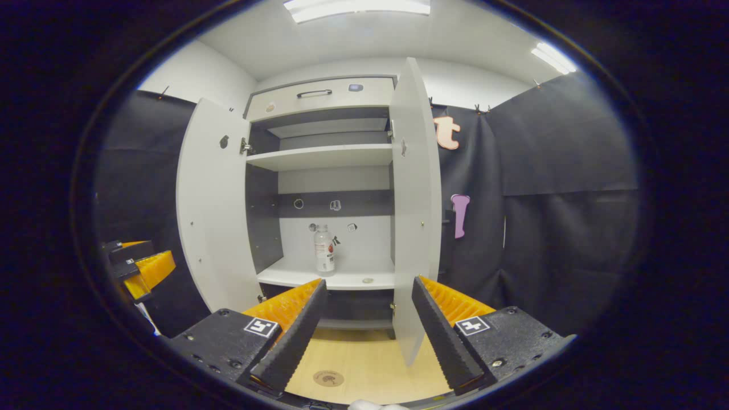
Tell me how far into the scene the spot at (x=226, y=223) sits, measured from the camera. I need it in cm.
39.4
What's the distance from my viewpoint to the spot at (x=368, y=155) (cm)?
56.7
Is the spot at (x=405, y=166) in front of the spot at (x=488, y=143), as seen from the camera? Return a boolean.
True
Distance from camera: which is greater, the spot at (x=365, y=180) or the spot at (x=458, y=86)?
spot at (x=458, y=86)
How far from the spot at (x=368, y=155) is the spot at (x=488, y=143) (cm)?
95.4
Estimate the distance from the camera to the spot at (x=470, y=139). I need it in cm.
96.3
